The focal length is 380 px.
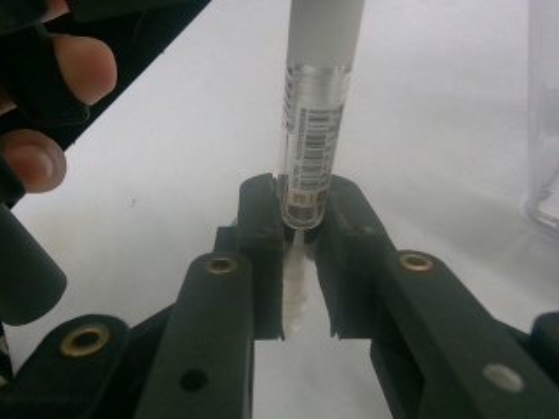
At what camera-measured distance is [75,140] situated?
0.35m

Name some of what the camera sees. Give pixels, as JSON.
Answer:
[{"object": "pen", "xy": [310, 131]}]

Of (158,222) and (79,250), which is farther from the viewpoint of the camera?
(79,250)

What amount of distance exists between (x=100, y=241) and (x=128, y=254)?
0.111 feet

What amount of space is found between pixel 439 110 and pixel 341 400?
0.450ft

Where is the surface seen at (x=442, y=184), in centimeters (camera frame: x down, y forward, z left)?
(-1.1, 16.4, -7.0)

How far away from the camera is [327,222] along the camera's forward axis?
90mm

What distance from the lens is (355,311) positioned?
0.08 meters

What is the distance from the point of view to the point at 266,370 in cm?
15.7

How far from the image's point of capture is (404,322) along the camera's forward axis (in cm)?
6.4

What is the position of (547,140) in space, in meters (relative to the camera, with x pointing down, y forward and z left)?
(-0.027, 0.153, -0.106)

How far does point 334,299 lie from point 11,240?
3.83 inches

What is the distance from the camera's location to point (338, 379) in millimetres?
143

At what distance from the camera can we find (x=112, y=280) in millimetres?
230

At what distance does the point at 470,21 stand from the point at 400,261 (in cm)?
18.8

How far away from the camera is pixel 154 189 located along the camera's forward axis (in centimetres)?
25.8

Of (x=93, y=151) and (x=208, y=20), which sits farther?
(x=208, y=20)

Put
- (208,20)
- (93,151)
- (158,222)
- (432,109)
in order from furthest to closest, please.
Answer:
(208,20)
(93,151)
(158,222)
(432,109)
